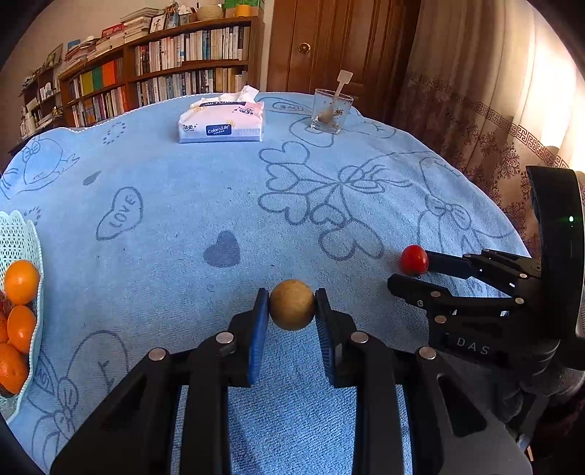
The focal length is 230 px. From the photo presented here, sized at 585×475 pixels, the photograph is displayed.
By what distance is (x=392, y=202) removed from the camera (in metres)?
0.25

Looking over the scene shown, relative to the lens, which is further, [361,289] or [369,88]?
[369,88]

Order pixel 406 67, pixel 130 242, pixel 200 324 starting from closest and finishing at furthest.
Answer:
pixel 200 324 → pixel 130 242 → pixel 406 67

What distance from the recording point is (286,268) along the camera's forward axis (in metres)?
0.17

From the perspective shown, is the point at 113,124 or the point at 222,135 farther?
the point at 113,124

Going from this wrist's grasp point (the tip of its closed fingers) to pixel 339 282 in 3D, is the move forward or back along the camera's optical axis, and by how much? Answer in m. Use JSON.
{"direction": "forward", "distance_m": 0.036}

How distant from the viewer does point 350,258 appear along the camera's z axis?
18.4 cm

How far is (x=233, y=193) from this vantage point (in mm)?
223

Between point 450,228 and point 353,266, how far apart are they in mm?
162

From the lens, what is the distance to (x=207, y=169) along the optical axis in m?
0.25

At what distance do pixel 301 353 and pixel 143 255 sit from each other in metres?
0.14

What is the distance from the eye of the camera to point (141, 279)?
144mm

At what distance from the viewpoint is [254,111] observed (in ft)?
0.93

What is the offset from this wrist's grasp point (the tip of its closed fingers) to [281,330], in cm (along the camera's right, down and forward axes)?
(-0.6, 2.4, 0.6)

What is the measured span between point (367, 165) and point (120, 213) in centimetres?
32.3

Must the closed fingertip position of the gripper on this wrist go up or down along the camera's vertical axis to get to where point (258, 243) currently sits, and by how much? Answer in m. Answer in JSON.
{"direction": "up", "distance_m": 0.031}

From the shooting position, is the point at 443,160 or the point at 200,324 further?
the point at 443,160

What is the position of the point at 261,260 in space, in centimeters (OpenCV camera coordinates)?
(-2.2, 1.6, 17.3)

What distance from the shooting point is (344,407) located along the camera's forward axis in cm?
10.1

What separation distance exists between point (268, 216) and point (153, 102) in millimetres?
1443

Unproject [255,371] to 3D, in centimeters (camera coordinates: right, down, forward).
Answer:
(-1.2, 4.6, 6.8)

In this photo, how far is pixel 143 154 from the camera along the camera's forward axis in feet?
0.86

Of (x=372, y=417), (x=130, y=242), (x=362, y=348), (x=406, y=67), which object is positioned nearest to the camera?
(x=372, y=417)

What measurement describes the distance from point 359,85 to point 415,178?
1.20 metres

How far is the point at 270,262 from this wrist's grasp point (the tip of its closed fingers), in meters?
0.05

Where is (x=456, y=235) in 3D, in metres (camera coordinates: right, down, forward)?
(0.205, -0.005, 0.222)

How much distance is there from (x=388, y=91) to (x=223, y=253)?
1.47 metres
